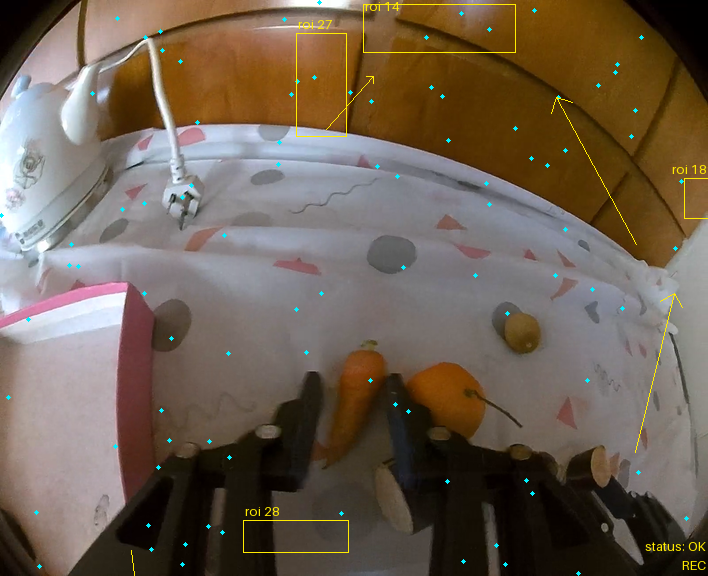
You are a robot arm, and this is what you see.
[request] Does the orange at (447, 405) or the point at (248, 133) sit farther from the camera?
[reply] The point at (248, 133) is deeper.
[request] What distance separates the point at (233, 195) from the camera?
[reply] Approximately 7.6 in.
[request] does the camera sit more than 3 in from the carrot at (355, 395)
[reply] yes
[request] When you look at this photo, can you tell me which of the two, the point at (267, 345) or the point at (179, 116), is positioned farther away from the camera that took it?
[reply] That's the point at (179, 116).
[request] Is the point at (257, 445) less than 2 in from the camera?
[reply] no
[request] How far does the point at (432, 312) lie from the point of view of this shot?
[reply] I'd say 6.4 in.
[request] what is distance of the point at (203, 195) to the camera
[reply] I'd estimate 7.4 in.
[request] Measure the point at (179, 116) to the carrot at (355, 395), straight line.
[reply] approx 13.4 in
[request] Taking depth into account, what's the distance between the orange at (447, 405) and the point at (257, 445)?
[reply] It's about 3.0 in.
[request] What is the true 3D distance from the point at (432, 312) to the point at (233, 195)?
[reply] That's roughly 6.9 in.
